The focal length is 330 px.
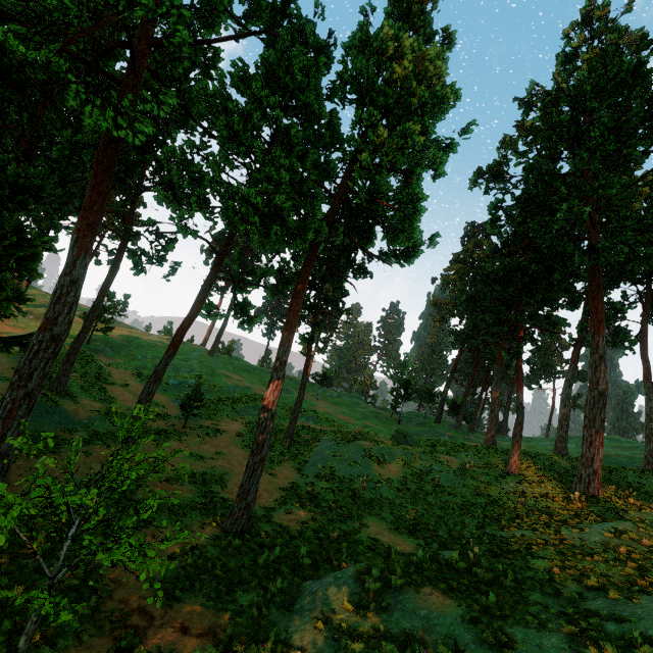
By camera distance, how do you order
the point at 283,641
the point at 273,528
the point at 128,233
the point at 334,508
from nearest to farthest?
the point at 283,641 → the point at 273,528 → the point at 334,508 → the point at 128,233

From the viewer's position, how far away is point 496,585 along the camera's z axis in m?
9.99

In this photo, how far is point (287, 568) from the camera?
11000 mm

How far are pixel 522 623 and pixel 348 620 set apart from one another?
417 centimetres

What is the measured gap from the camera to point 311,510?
15.7 meters

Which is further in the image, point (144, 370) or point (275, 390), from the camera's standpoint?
point (144, 370)

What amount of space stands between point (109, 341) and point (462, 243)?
54.2 meters

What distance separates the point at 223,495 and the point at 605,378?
81.9 ft

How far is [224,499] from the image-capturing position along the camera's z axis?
15.7 metres

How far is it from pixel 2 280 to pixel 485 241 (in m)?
58.4

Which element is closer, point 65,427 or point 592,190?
point 65,427

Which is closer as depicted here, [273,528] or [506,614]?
[506,614]

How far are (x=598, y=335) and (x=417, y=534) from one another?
18713 mm

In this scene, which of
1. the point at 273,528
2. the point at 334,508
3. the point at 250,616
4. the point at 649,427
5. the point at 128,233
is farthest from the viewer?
the point at 649,427

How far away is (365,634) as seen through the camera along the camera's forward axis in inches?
312

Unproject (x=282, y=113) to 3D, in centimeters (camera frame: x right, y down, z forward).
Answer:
(-188, -899, 1380)

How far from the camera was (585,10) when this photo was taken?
29094 mm

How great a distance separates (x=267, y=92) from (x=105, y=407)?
21.5m

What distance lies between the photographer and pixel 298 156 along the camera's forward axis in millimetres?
15547

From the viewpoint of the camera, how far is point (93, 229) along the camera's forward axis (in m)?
12.2

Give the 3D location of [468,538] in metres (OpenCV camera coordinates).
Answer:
(6.59, 9.80, 15.11)

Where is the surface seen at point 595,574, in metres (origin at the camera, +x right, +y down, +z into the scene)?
(8.79, 8.12, 10.67)

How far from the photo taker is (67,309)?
39.4 feet
